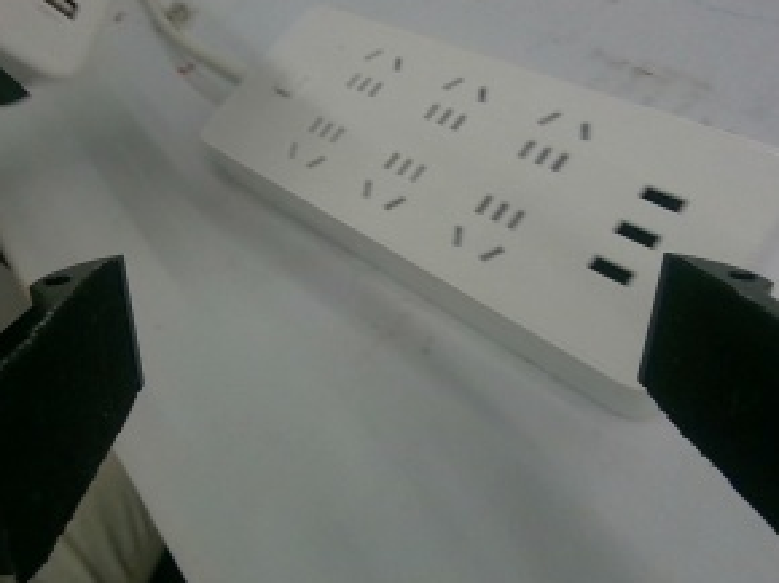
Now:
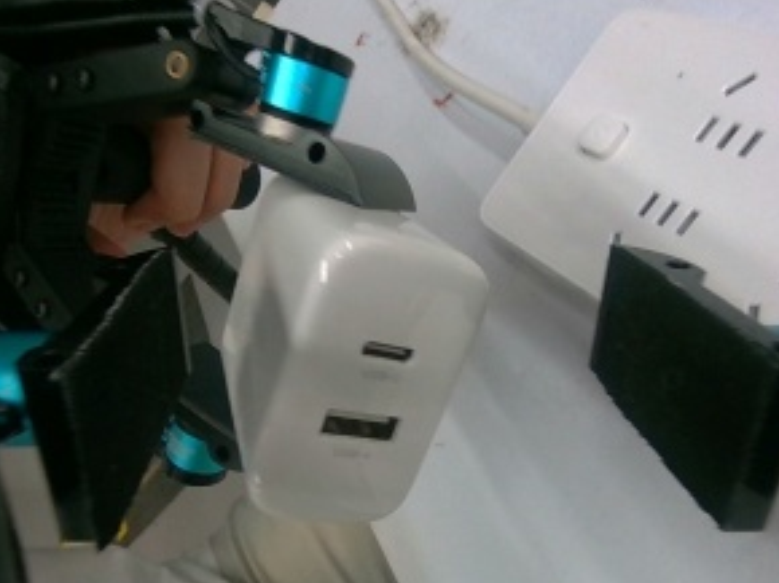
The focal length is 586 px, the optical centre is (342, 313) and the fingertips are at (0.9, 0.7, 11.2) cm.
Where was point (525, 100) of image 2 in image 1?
[244, 61]
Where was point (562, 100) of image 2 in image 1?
[266, 59]
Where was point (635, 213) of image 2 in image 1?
[306, 130]
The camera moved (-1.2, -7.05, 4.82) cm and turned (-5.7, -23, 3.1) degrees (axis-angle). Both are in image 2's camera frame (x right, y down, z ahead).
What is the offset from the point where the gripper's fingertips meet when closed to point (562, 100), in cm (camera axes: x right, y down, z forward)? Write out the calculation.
Match in image 1: (266, 59)
Lens distortion: small
Without the rotation = (266, 59) rotated by (5.7, 23, -3.1) degrees = (491, -24)
Disparity in y = -24 - 100 = -124 px
Pixels from centre = -24 - 313 = -337 px
Depth = (focal length * move down - pixels from centre * move ahead) / disparity = (586 * (-7.05) - (-337) * 4.82) / (-124) = (-4131.3 - (-1624.34)) / (-124) = -2506.96 / (-124) = 20.2 cm
Right of the camera = (x - centre x) * depth / focal length = (562 - 342) * 20.2 / 586 = 7.6 cm
Down from the camera = (y - centre y) * depth / focal length = (100 - 313) * 20.2 / 586 = -7.3 cm
Offset = (right, down, depth) - fingertips = (7.6, -7.3, 20.2) - (0.9, 0.7, 11.2) = (6.7, -8.0, 9.0) cm
Between the fingers? no
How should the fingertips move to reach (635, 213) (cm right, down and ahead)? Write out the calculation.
Match in image 1: (306, 130)
Lens distortion: small
Without the rotation = (306, 130) rotated by (5.7, 23, -3.1) degrees = (540, 46)
Disparity in y = 46 - 213 = -167 px
Pixels from centre = 46 - 313 = -267 px
Depth = (focal length * move down - pixels from centre * move ahead) / disparity = (586 * (-7.05) - (-267) * 4.82) / (-167) = (-4131.3 - (-1286.94)) / (-167) = -2844.36 / (-167) = 17.0 cm
Right of the camera = (x - centre x) * depth / focal length = (635 - 342) * 17.0 / 586 = 8.5 cm
Down from the camera = (y - centre y) * depth / focal length = (213 - 313) * 17.0 / 586 = -2.9 cm
Offset = (right, down, depth) - fingertips = (8.5, -2.9, 17.0) - (0.9, 0.7, 11.2) = (7.6, -3.6, 5.8) cm
Between the fingers? no
